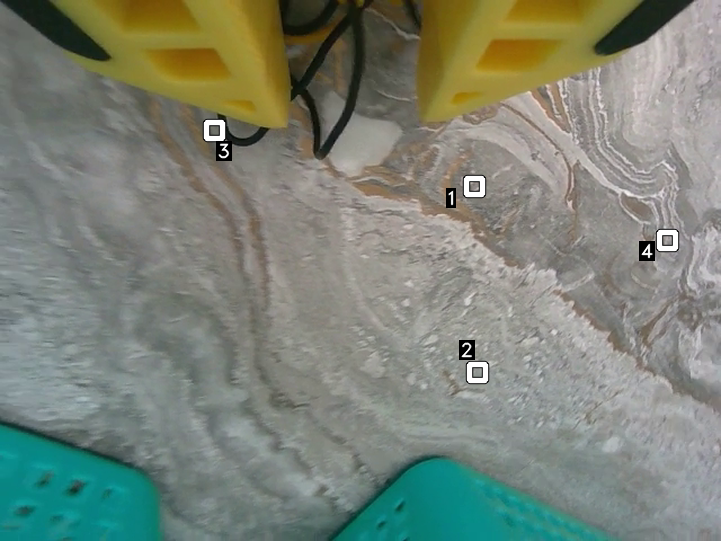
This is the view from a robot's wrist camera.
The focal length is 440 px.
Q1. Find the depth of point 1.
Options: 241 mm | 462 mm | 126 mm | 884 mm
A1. 126 mm

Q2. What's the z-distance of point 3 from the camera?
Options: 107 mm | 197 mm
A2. 107 mm

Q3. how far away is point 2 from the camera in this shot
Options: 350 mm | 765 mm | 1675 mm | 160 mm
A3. 160 mm

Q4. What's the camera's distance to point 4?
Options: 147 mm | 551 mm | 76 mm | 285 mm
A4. 147 mm

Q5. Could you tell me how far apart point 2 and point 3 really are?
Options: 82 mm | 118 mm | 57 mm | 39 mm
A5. 118 mm

